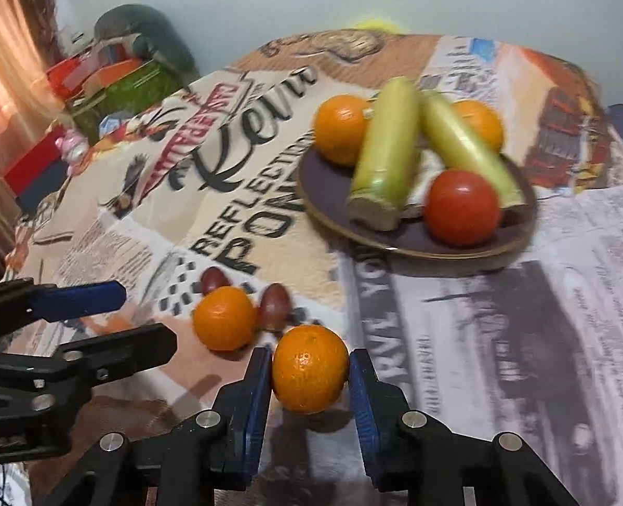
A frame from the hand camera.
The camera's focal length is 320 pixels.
point (293, 9) range from camera ... 105.9 cm.
point (467, 144) vs point (274, 36) nearer ... Point (467, 144).
point (404, 162) depth from viewpoint ... 18.9 cm.
point (46, 264) camera distance ... 31.2 cm.
point (555, 226) z-depth ... 19.2 cm.
point (371, 133) observed depth ... 20.5 cm.
